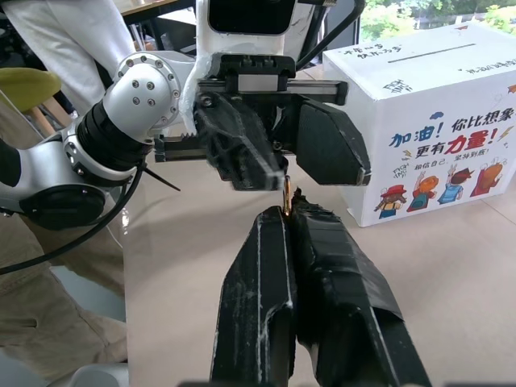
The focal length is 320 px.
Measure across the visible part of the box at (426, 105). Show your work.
Real span ≈ 20.6 cm
Edge pixels: (412, 35), (447, 206)
Apparent span = √((447 − 412)² + (206 − 35)²) = 175 px
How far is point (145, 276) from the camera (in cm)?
31.9
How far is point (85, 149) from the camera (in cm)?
27.6
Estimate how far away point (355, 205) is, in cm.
36.2
